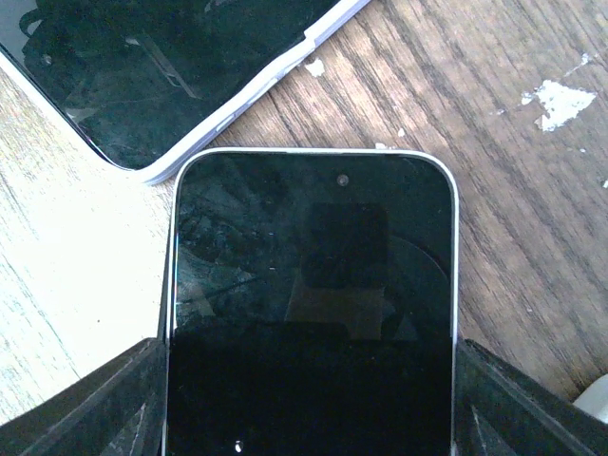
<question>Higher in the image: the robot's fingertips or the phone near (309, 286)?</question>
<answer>The phone near (309, 286).</answer>
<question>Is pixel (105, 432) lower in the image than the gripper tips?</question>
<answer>Yes.</answer>
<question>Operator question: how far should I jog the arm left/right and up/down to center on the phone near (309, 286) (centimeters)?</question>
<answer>Right by 0.0 centimeters / up by 2.1 centimeters.</answer>
